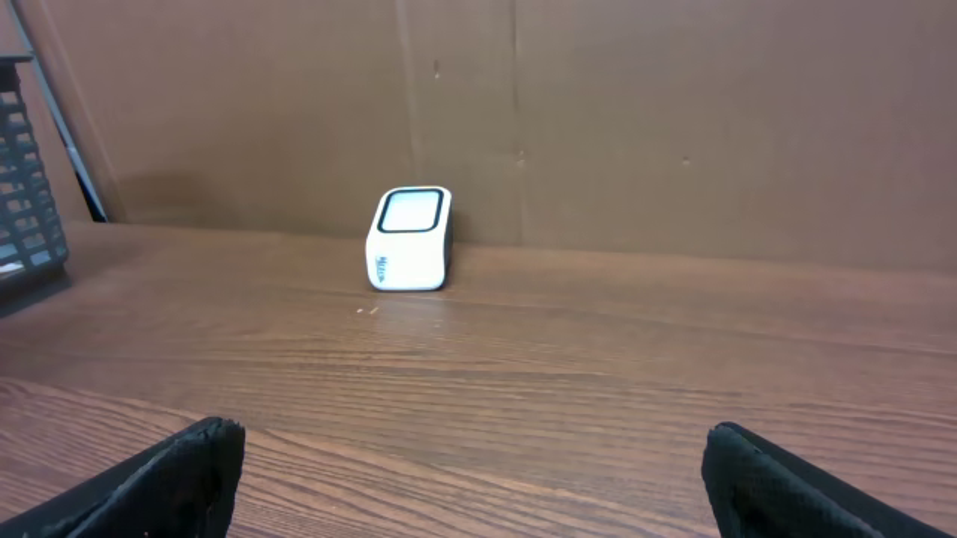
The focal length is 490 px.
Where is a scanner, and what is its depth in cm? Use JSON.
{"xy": [410, 238], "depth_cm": 54.3}
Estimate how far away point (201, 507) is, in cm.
8.3
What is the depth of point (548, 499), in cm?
29.6
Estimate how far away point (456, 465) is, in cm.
32.6
